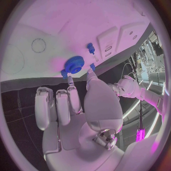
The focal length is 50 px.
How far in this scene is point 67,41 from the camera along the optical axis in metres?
0.068

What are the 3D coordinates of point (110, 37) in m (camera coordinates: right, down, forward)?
(0.062, -0.091, 0.082)

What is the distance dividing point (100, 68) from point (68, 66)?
28.0 cm

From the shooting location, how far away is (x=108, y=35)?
7.4cm

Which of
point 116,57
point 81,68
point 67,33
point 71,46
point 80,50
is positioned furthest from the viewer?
point 116,57

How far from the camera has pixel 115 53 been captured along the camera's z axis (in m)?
0.183

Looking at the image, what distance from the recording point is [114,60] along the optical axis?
0.273m

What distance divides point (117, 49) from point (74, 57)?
164mm

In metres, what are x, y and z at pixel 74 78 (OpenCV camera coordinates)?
(-0.059, -0.032, 0.279)

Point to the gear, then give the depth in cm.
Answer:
[74,65], 12.3 cm

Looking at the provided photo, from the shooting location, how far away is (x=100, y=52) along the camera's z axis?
0.452 ft

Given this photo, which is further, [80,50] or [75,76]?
[75,76]

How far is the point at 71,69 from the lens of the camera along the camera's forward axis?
0.127m

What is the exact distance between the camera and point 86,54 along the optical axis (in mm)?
128

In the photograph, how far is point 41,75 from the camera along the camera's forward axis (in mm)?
104

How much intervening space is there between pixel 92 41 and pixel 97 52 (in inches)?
2.06

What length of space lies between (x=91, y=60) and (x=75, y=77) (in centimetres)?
12.9

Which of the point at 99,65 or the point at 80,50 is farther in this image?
the point at 99,65
